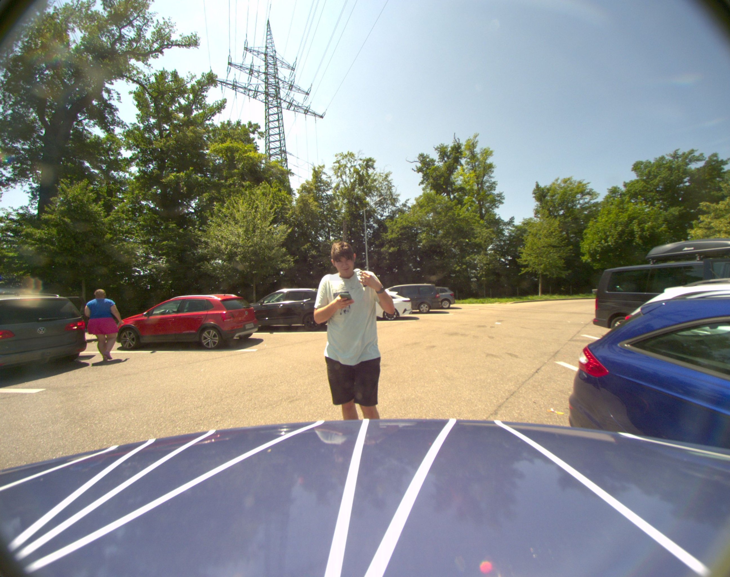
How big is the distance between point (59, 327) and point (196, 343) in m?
2.51

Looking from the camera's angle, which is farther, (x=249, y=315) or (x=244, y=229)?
(x=244, y=229)

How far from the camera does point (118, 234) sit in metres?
12.7

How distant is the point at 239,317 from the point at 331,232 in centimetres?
2529

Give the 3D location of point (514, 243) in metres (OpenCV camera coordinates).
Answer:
(21.06, -6.84, 36.43)

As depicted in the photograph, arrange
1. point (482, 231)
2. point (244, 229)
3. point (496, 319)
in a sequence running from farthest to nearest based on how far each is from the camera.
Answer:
point (482, 231) → point (244, 229) → point (496, 319)

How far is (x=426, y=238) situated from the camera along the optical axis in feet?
84.8

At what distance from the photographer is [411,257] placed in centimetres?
2741

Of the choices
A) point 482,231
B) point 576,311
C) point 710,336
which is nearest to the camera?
point 710,336

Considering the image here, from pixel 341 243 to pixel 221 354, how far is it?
2202 cm

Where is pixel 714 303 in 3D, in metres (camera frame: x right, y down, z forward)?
(4.16, 0.14, 3.06)

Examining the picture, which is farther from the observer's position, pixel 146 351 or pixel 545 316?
pixel 545 316

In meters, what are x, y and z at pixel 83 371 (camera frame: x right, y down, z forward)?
(-6.33, 1.80, 5.74)

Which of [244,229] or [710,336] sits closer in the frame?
[710,336]

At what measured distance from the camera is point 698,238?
1539 centimetres

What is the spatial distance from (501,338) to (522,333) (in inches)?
52.3

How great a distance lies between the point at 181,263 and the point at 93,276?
9632 millimetres

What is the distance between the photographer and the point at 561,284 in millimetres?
36642

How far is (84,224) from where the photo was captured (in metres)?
11.7

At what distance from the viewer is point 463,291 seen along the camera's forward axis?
113 ft

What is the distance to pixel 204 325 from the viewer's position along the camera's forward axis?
6822 mm

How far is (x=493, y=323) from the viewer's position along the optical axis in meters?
11.0

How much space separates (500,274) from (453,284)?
10.9 metres
